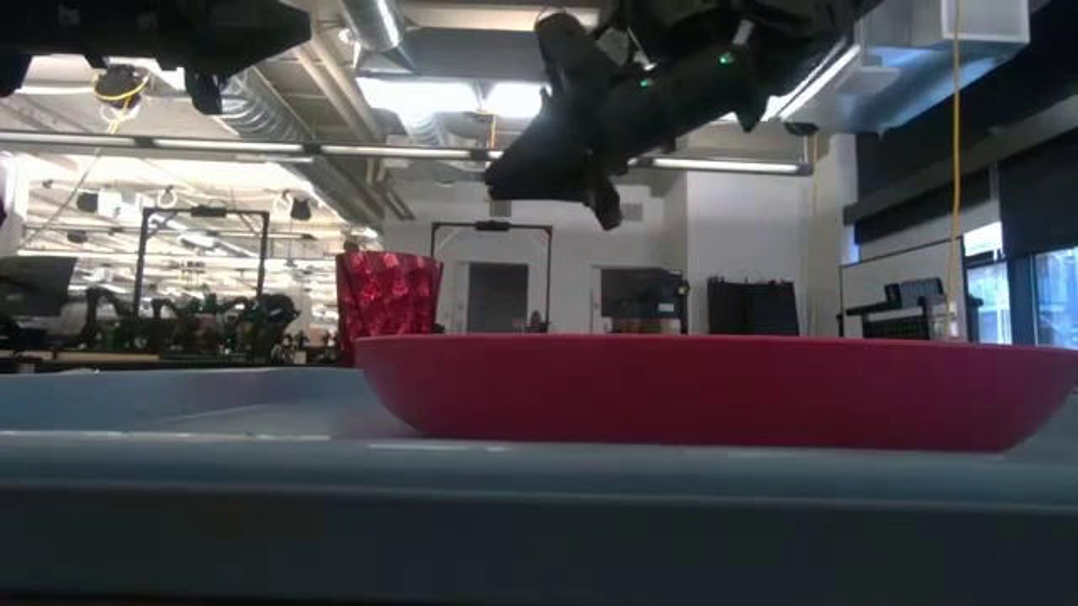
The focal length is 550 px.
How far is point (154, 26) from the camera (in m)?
0.365
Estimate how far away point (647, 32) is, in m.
0.418
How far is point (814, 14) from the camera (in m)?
0.378
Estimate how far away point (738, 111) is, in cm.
42.9
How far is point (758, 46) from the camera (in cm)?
40.0
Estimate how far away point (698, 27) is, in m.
0.414
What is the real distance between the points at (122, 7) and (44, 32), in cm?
5.0
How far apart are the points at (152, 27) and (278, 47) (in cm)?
8.3
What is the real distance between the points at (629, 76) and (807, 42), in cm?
12.5
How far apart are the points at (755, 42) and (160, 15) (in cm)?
41.4
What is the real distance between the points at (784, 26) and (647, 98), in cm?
10.4
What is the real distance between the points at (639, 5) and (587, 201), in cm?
15.1
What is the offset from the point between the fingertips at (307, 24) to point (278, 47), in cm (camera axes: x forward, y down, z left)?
0.0, 1.8, 2.2
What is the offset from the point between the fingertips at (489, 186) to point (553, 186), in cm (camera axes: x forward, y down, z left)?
0.2, 0.0, -5.0
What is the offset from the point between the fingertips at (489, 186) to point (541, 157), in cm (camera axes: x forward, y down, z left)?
-3.2, -1.4, -4.0
